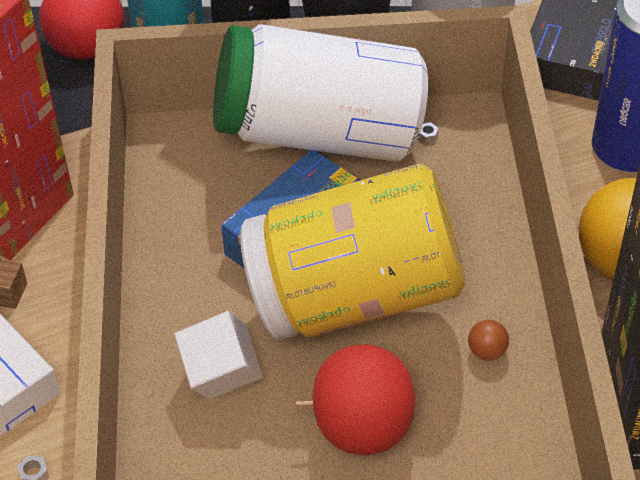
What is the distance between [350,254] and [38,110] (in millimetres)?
237

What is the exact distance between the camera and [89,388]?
0.80m

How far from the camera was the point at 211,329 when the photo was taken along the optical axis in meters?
0.85

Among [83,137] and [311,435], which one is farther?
[83,137]

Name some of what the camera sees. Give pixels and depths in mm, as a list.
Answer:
- cube (218, 355): 849 mm
- ball (488, 340): 877 mm

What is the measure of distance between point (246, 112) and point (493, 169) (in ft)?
0.62

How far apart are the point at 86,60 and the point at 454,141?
0.29 meters

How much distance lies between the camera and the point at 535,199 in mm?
934

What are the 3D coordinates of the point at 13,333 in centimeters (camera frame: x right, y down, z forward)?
(-19.1, 5.8, 88.5)

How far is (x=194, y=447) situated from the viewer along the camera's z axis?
2.818 feet

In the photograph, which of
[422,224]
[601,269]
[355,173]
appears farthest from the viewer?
[355,173]

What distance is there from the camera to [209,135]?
1025mm

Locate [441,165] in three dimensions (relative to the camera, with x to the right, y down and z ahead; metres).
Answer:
(0.086, -0.053, 1.002)

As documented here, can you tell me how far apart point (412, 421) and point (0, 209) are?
29.9 centimetres

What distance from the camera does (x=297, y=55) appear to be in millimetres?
922

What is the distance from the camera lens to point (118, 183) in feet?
3.15

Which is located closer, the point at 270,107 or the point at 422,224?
the point at 422,224

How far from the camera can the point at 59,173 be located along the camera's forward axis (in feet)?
3.17
